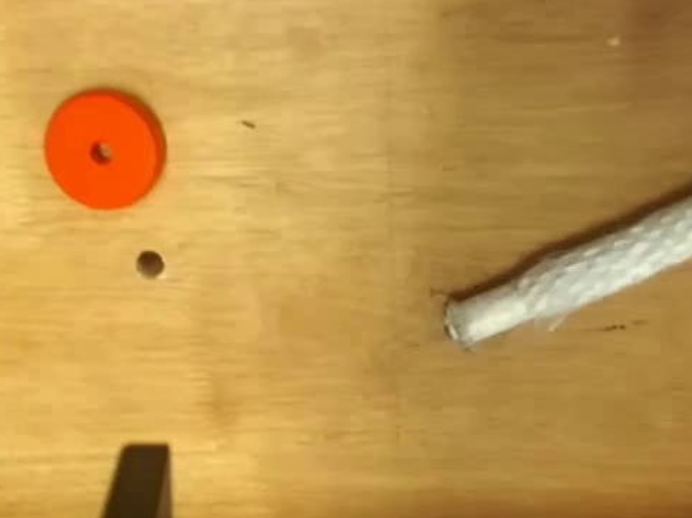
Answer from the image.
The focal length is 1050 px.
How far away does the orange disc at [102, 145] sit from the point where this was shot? 33.3 cm.
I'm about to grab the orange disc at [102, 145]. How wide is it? 3.8 cm.
